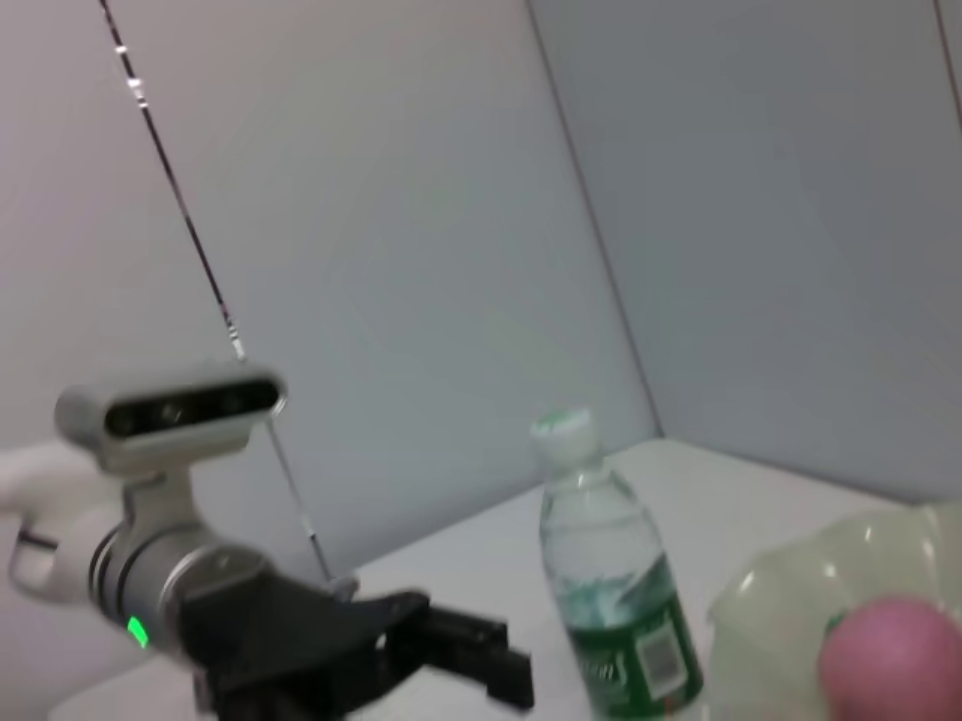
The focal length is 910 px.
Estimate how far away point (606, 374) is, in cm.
89.1
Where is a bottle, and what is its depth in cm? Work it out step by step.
Location: (609, 600)
Edges: (551, 588), (664, 548)
Size in pixels = √((664 - 551)² + (588 - 548)²) = 120 px
Actual size ≈ 5.7 cm
Depth = focal length × actual size / size in pixels = 910 × 5.7 / 120 = 43.2 cm
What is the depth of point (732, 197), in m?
0.676
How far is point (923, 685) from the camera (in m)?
0.384
